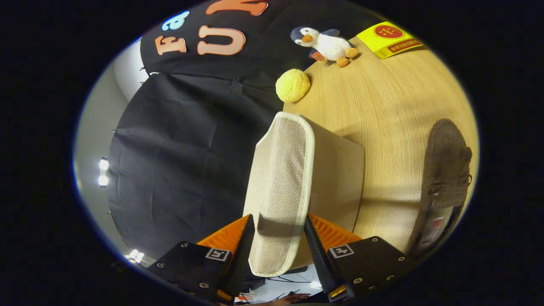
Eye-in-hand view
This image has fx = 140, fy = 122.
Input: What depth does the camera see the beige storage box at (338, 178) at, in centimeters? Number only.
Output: 19.0
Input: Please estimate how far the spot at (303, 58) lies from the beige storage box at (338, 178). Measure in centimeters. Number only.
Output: 77.3
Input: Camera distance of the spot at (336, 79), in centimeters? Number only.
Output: 36.1
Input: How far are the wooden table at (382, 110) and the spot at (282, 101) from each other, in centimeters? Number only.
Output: 88.5
